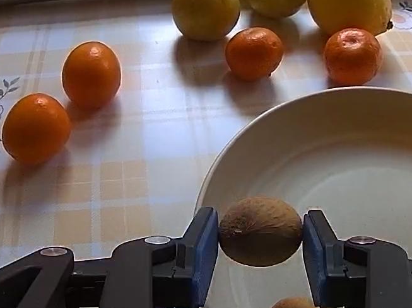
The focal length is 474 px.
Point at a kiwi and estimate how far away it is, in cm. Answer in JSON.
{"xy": [260, 231], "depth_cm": 14.1}
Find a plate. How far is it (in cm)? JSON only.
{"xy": [368, 142], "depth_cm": 26.3}
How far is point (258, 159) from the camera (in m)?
0.233
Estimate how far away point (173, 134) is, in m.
0.263
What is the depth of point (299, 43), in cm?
33.6
